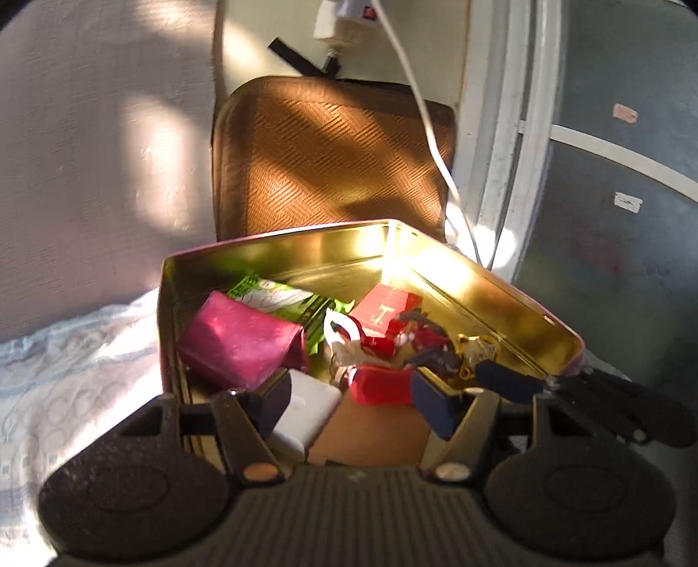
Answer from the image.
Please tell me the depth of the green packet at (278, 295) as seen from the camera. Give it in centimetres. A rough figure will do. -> 33 cm
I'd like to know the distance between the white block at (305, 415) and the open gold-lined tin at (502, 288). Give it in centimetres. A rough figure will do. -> 23 cm
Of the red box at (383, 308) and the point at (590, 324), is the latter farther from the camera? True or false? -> true
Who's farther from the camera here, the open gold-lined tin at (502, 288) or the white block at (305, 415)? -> the open gold-lined tin
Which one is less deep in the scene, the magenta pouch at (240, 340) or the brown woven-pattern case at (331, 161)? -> the magenta pouch
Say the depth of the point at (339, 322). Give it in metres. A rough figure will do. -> 0.29 m
